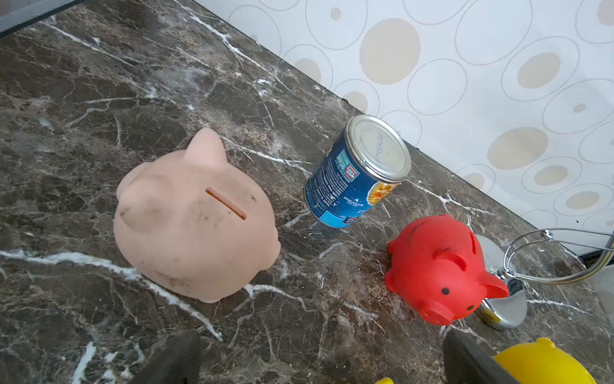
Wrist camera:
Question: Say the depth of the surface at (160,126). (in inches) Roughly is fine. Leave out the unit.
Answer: 12

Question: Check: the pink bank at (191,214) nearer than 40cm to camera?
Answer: yes

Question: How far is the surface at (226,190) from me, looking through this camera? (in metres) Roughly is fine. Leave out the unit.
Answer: 0.19

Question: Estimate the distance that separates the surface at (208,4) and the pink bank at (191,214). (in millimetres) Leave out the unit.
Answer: 462

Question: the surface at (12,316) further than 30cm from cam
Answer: no

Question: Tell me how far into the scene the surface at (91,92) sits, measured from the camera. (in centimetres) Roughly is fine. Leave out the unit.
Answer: 29

